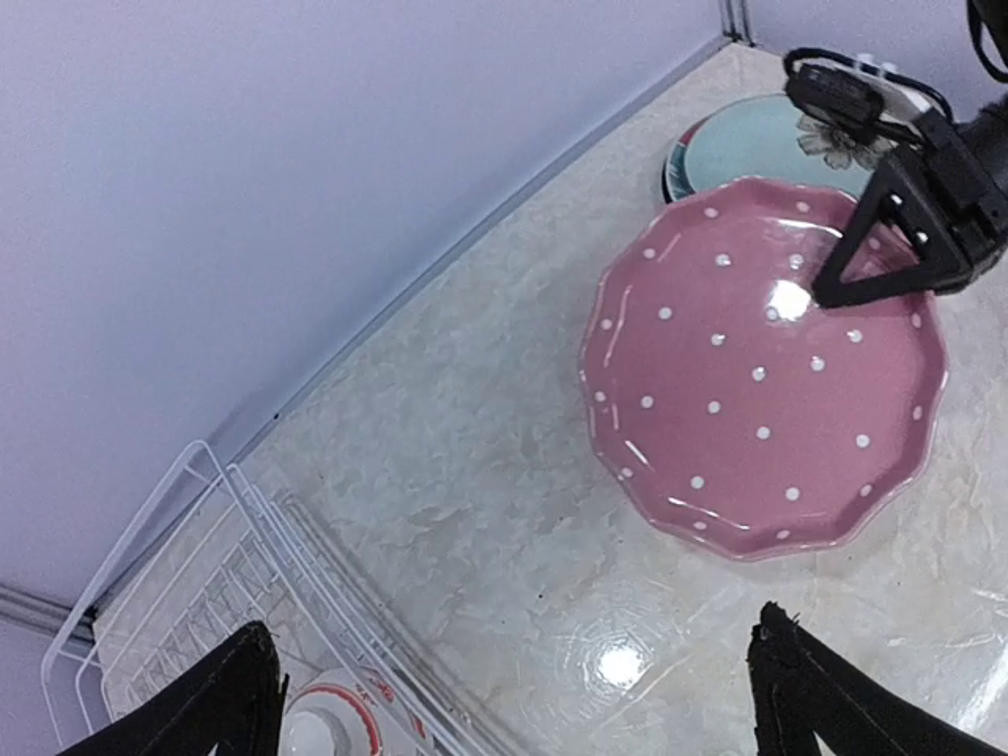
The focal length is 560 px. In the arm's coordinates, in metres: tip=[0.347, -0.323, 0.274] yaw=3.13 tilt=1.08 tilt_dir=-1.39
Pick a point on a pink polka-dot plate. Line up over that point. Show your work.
Pink polka-dot plate: at (758, 418)
Where the gripper would land: (657, 685)
Error right in the image ≈ 0.078 m
Error up in the image ≈ 0.119 m
Image right, in the arm's axes = (cos(yaw), sin(yaw)) = (cos(3.13), sin(3.13)) = (-1.000, 0.012)
Image up, in the arm's axes = (-sin(yaw), cos(yaw)) = (-0.012, -1.000)
Move = error right × image right + error up × image up = 0.078 × (-1.000, 0.012) + 0.119 × (-0.012, -1.000) = (-0.079, -0.118) m
Goal = tip + move = (0.347, -0.323) + (-0.079, -0.118) = (0.268, -0.441) m
Distance to move = √((-0.079)² + (-0.118)²) = 0.142 m
Lined up before the move (within 0.02 m)? 0.142 ≥ 0.02, so no
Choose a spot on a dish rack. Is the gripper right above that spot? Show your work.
Dish rack: at (254, 566)
Where the gripper would land: (657, 685)
Error right in the image ≈ -0.344 m
Error up in the image ≈ 0.107 m
Image right, in the arm's axes = (cos(yaw), sin(yaw)) = (cos(3.13), sin(3.13)) = (-1.000, 0.012)
Image up, in the arm's axes = (-sin(yaw), cos(yaw)) = (-0.012, -1.000)
Move = error right × image right + error up × image up = -0.344 × (-1.000, 0.012) + 0.107 × (-0.012, -1.000) = (0.343, -0.111) m
Goal = tip + move = (0.347, -0.323) + (0.343, -0.111) = (0.690, -0.434) m
Distance to move = √(0.343² + (-0.111)²) = 0.361 m
Lined up (within 0.02 m)? 0.361 ≥ 0.02, so no
